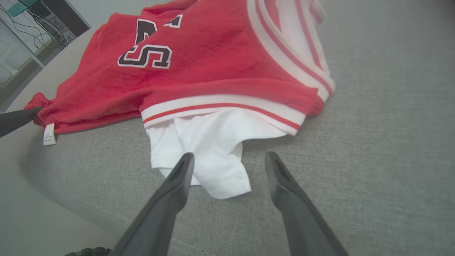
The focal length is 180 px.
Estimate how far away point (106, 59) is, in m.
0.262
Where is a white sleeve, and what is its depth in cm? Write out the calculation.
Pixel: (203, 145)
Edges: (212, 113), (225, 198)
Size in the image = √((225 - 212)² + (198 - 113)²) = 86 px
Real size ≈ 6.4 cm
Distance = focal length × real size / size in the image = 180 × 6.4 / 86 = 13.4 cm
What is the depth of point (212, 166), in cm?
12.6
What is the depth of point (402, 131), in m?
0.112
